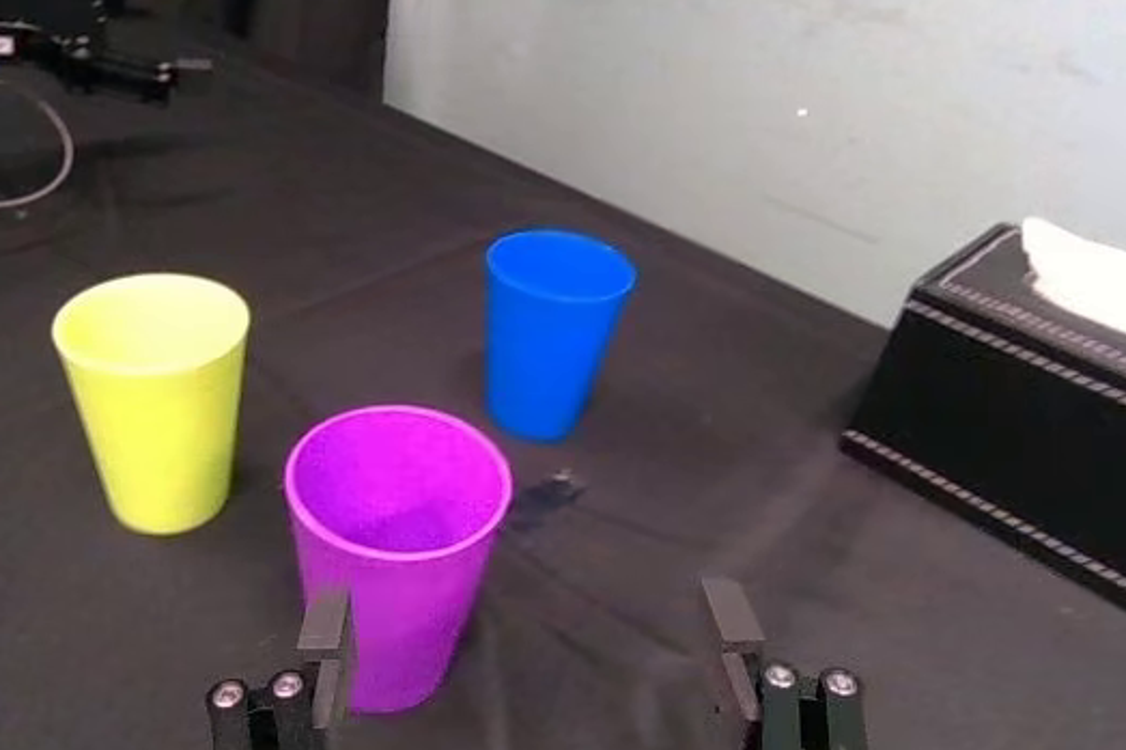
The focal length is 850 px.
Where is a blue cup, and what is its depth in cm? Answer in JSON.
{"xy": [558, 332], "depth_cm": 35.1}
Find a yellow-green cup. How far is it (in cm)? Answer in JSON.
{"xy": [156, 399], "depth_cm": 27.1}
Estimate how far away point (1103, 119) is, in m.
0.618
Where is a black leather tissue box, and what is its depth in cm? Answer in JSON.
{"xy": [1045, 399], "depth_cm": 34.1}
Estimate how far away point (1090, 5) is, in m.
0.605
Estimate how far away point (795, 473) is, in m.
0.397
